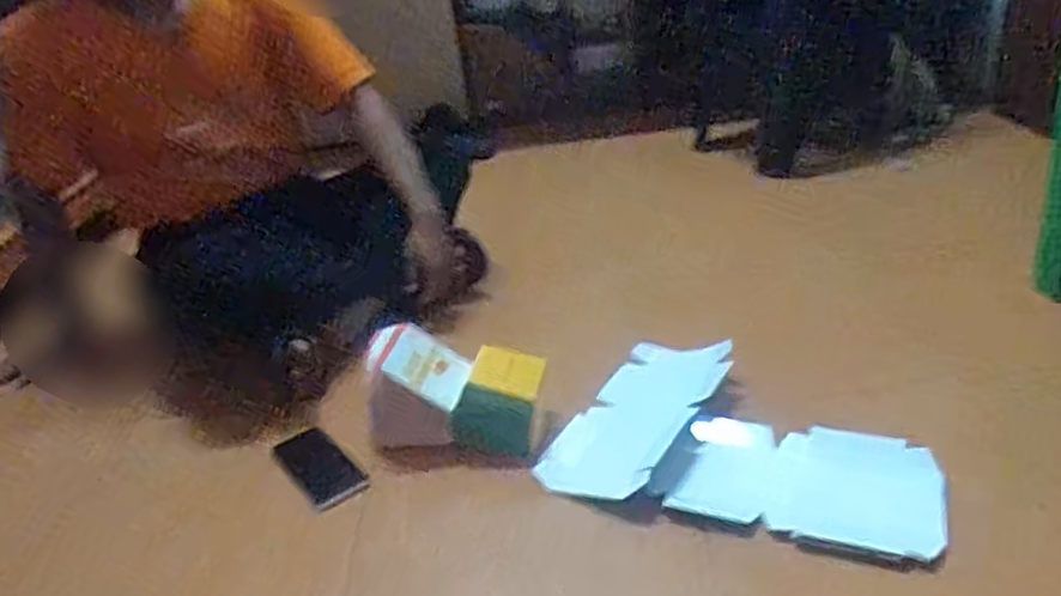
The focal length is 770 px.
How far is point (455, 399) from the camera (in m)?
0.96
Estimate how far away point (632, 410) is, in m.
0.99
